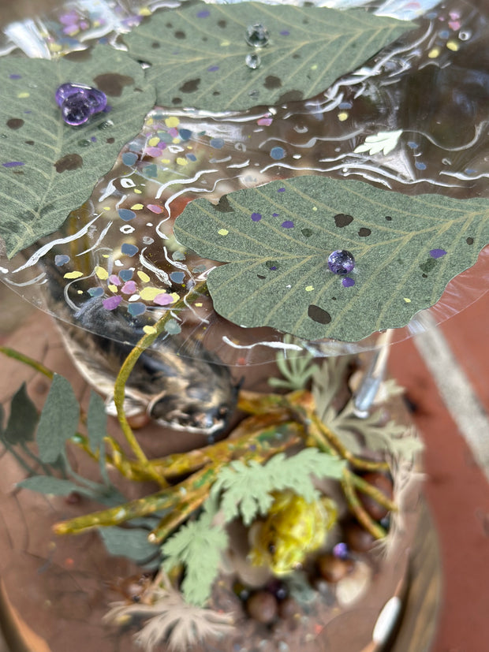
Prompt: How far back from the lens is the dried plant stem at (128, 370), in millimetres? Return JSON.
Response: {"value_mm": 272}

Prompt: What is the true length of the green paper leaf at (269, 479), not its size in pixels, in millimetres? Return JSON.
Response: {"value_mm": 45}

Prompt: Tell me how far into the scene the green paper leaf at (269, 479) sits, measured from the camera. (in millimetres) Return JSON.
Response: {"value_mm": 311}

